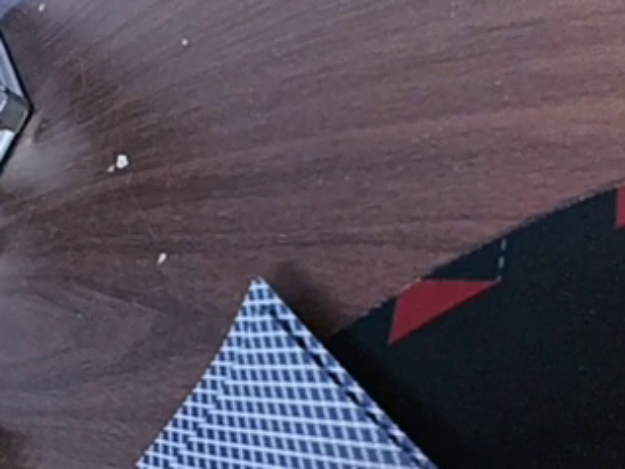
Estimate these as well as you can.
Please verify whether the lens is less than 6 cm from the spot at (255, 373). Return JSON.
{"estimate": false}
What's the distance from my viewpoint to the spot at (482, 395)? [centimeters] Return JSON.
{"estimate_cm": 11.1}
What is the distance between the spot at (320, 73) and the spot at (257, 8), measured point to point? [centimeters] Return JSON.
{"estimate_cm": 4.9}
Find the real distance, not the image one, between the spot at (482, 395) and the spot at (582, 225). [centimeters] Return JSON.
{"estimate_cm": 3.4}
